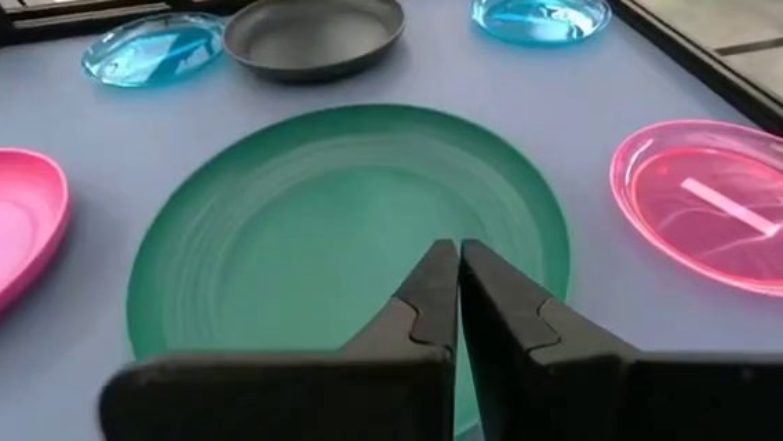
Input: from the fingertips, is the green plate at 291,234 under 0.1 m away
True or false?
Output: false
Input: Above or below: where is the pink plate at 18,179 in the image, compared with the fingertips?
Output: above
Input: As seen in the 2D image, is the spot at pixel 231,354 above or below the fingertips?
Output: below
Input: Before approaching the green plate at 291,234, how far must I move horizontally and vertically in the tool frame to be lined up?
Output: left 0.091 m and down 0.073 m
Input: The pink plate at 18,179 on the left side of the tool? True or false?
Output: true
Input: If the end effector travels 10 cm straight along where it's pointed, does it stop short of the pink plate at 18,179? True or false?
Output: true
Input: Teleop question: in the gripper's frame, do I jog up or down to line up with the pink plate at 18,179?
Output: down
